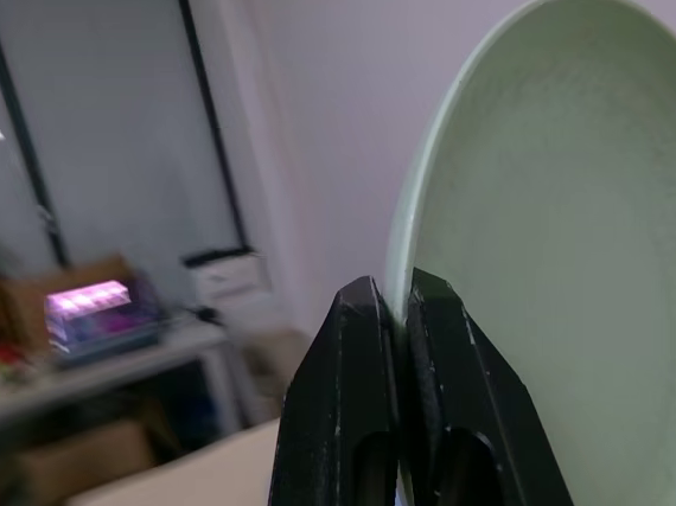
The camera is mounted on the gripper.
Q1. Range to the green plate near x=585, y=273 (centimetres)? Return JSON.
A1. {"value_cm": 14.6}

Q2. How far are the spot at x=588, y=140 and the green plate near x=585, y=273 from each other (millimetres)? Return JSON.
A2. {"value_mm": 42}

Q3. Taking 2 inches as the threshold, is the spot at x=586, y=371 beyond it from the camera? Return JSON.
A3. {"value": true}

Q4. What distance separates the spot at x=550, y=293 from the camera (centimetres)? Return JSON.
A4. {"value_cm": 13.5}

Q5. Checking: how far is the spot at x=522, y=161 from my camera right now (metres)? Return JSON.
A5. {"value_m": 0.131}

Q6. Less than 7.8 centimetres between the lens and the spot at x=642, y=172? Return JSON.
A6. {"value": false}

